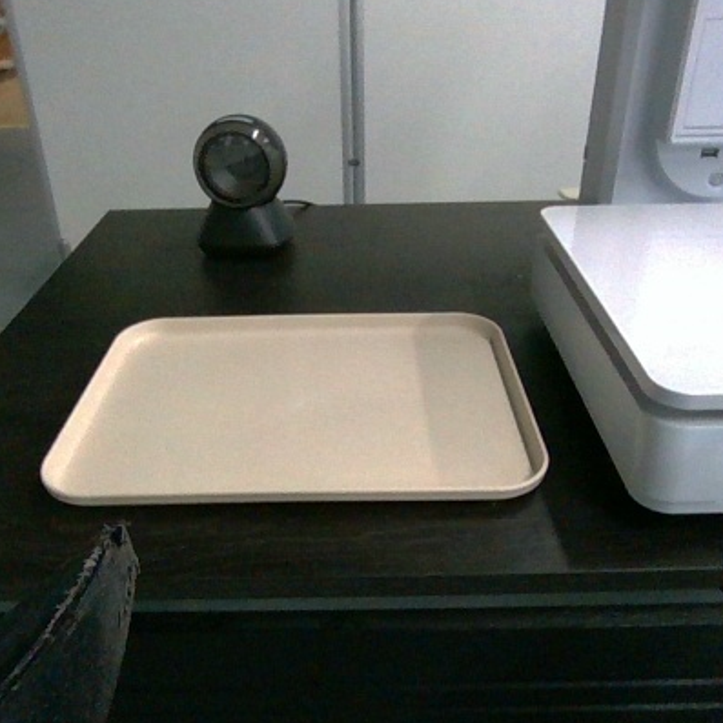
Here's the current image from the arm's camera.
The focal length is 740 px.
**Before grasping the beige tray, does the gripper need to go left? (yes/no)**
yes

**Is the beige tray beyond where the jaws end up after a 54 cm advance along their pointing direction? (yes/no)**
no

